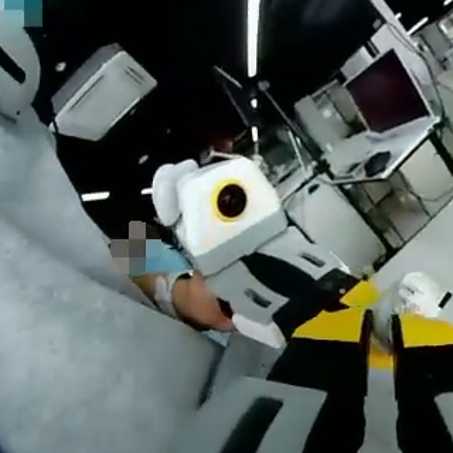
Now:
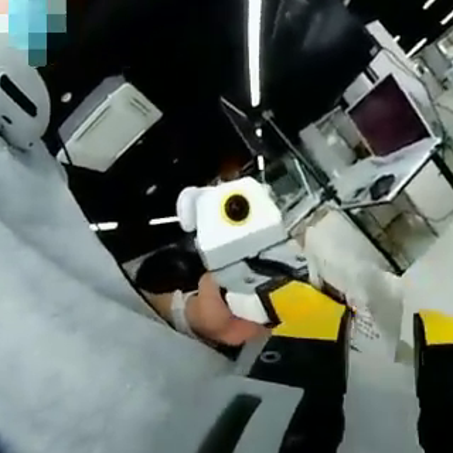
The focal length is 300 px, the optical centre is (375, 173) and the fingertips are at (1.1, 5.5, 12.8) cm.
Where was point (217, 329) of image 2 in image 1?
[200, 314]
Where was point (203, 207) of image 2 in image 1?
[191, 198]
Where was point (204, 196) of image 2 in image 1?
[193, 184]
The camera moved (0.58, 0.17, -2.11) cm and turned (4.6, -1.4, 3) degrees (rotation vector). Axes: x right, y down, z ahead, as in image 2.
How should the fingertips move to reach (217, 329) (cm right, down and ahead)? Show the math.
In image 1: (200, 314)
Lens distortion: too large to triangulate
Estimated depth ≈ 23.6 cm
Right of the camera ≈ -15.5 cm
Down from the camera ≈ 15.3 cm
Offset = (right, down, depth) - fingertips = (-15.5, 15.3, 23.6) - (1.1, 5.5, 12.8) = (-16.6, 9.8, 10.8) cm
Between the fingers? no
